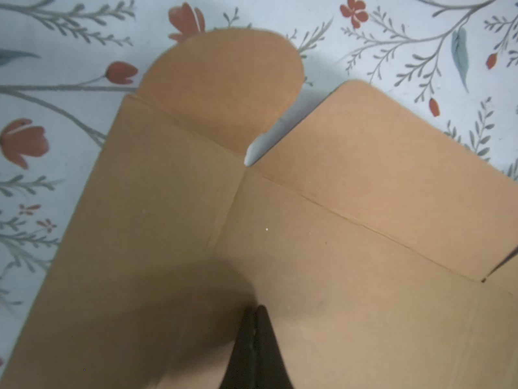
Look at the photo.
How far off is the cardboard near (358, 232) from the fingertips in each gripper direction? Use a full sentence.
The arm brings its fingertips to the cardboard near (358, 232) by translating the gripper 2.0 inches right, 0.9 inches up and 1.0 inches forward.

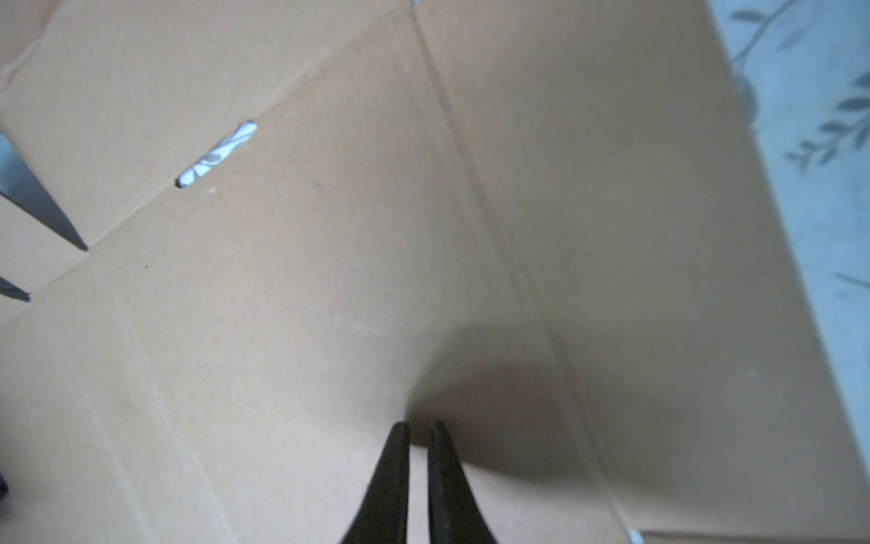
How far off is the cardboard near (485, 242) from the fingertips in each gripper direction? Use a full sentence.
The arm brings its fingertips to the cardboard near (485, 242) by translating the gripper 0.7 inches right, 2.2 inches up and 0.6 inches forward.

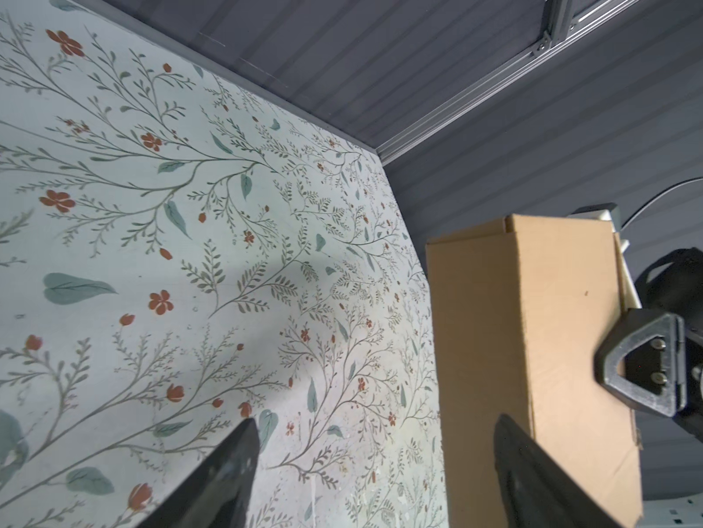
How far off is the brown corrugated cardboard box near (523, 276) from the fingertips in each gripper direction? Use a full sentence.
The arm brings its fingertips to the brown corrugated cardboard box by translating the gripper 2.5 inches right, 1.1 inches up and 1.8 inches forward.

